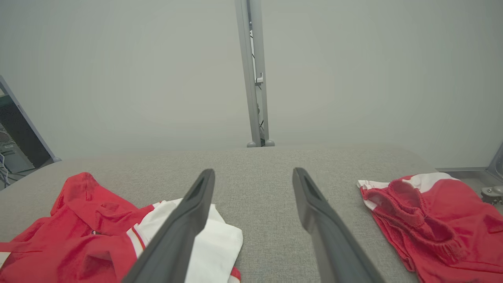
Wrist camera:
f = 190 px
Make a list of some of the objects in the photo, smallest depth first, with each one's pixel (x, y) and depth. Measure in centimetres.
- red and white jacket: [440, 230]; 21.4 cm
- red and white jacket: [90, 233]; 29.4 cm

